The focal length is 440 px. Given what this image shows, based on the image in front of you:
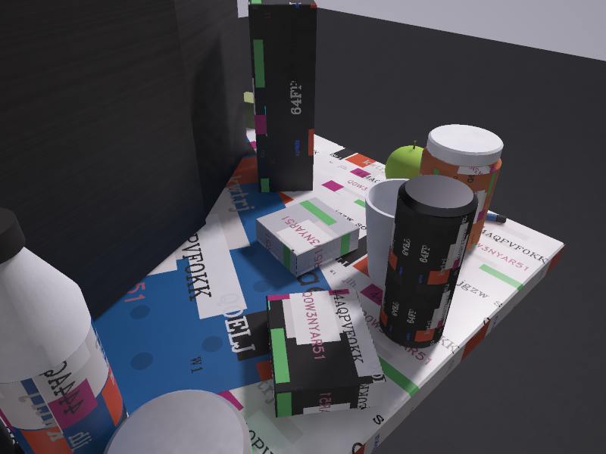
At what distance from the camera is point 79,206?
13.09 inches

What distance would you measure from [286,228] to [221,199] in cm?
13.3

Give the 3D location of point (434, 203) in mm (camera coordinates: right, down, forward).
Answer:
(85, -15, 286)

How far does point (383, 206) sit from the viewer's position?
1.381 feet

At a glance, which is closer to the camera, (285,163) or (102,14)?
(102,14)

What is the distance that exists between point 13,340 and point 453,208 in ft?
0.82

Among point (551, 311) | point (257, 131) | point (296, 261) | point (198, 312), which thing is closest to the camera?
point (198, 312)

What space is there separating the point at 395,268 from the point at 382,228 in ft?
0.19

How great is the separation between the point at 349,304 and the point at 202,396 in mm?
134

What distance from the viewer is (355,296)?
1.198 ft

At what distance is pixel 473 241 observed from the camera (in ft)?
1.49

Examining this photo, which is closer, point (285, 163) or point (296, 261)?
point (296, 261)

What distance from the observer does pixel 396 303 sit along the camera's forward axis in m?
0.34

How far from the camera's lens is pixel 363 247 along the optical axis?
467 mm

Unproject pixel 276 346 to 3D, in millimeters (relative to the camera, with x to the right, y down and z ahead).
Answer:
(-19, 87, 322)

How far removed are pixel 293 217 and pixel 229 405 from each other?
22.5 centimetres

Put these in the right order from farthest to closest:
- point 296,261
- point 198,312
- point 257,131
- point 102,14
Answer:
point 257,131
point 296,261
point 198,312
point 102,14

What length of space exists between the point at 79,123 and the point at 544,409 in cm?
127.0

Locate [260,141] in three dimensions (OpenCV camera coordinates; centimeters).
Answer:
(-4.9, -10.0, 51.8)

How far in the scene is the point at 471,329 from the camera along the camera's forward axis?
37.5cm

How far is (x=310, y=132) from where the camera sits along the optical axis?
0.52 m

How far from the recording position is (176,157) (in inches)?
16.54

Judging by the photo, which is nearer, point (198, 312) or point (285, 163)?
point (198, 312)
